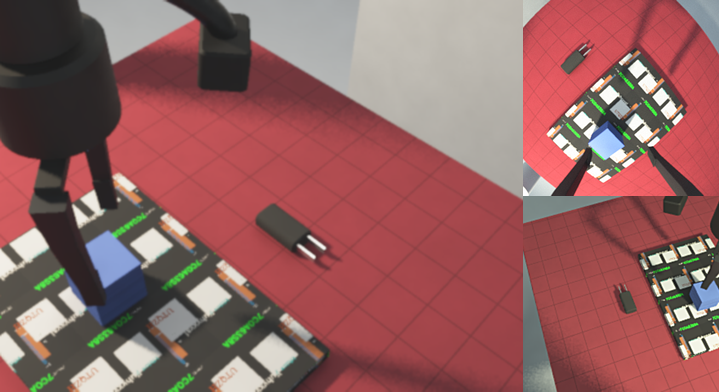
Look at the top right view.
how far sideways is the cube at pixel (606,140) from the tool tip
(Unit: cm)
Left: 1.9 centimetres
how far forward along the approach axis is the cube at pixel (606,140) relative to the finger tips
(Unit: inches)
Approximately 1.5 inches
